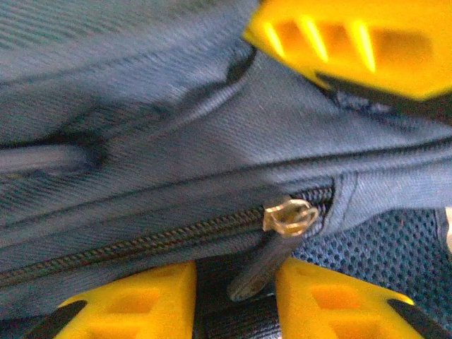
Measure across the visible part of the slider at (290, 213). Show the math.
Physical size ~ 1.1 cm
Opposite edges: (290, 198), (290, 236)
Size in the image = 236 - 198 = 38 px
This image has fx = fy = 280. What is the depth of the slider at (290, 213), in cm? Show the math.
Depth = focal length * physical size / size in the image = 280 * 1.1 / 38 = 8.1 cm
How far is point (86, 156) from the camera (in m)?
0.062
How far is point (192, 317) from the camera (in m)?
0.087
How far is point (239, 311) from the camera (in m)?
0.096
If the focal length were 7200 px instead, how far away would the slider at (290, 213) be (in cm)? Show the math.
Depth = focal length * physical size / size in the image = 7200 * 1.1 / 38 = 208.4 cm
